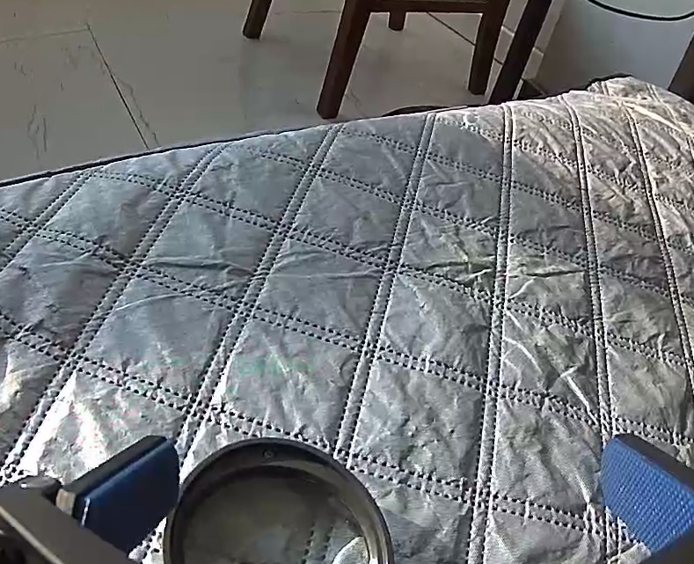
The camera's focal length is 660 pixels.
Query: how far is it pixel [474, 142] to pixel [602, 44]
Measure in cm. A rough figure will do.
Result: 82 cm.
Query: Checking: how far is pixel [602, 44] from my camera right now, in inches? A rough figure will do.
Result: 41 in.
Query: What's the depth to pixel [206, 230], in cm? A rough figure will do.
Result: 28 cm.
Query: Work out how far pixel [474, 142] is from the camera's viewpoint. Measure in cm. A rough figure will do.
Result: 38 cm.
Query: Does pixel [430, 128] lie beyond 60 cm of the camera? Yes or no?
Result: No.
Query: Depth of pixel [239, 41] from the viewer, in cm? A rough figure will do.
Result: 135 cm.
